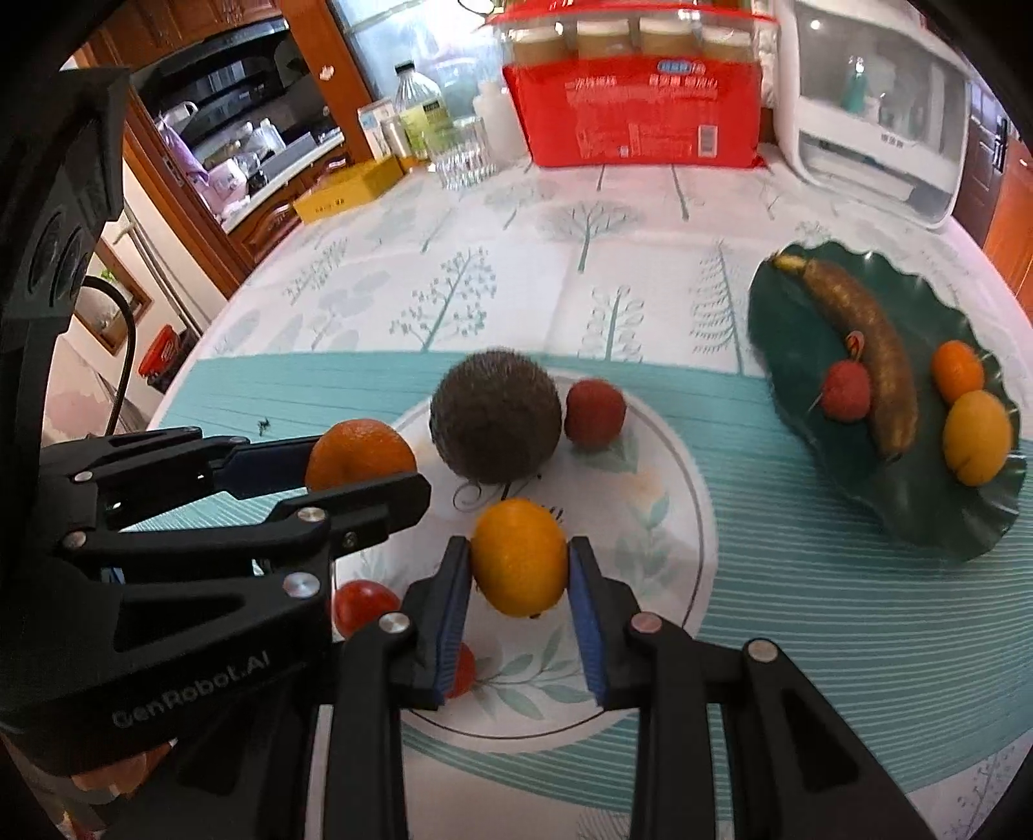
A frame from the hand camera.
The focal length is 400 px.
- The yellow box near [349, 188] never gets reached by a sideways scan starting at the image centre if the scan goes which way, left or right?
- Right.
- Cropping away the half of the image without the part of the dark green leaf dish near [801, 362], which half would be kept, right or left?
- Right.
